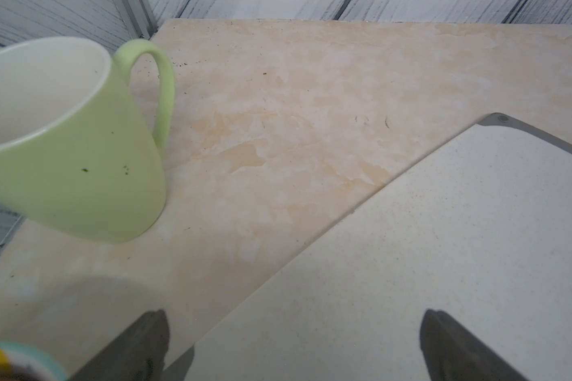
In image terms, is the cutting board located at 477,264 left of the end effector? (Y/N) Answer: N
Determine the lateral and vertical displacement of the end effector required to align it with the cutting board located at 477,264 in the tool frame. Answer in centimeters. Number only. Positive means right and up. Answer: (11.8, -4.0)
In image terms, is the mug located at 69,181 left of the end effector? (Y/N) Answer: Y
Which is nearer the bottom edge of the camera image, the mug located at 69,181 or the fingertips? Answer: the fingertips
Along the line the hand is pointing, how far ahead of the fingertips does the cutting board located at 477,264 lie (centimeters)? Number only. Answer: 5.7
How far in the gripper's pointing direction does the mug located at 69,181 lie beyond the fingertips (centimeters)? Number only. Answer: 3.8
